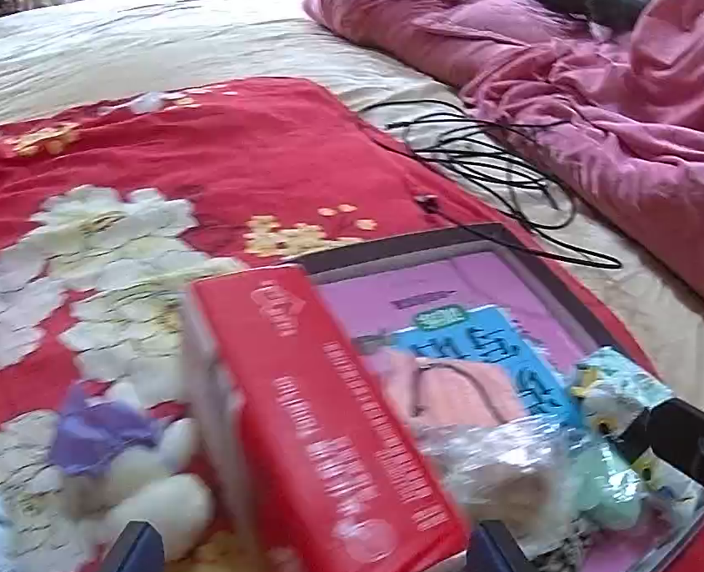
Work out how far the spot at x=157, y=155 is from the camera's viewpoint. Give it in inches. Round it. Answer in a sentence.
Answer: In camera coordinates, the spot at x=157, y=155 has a depth of 21 in.
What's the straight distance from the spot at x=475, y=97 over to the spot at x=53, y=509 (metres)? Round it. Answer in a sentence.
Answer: The actual distance between the spot at x=475, y=97 and the spot at x=53, y=509 is close to 0.80 m.
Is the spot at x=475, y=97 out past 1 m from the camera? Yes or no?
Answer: No.
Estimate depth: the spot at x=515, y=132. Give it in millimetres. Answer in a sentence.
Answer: The spot at x=515, y=132 is at a depth of 692 mm.
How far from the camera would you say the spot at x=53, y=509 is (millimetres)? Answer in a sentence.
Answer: In this image, the depth of the spot at x=53, y=509 is roughly 224 mm.
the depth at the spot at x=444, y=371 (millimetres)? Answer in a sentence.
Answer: The spot at x=444, y=371 appears at a camera distance of 326 mm.
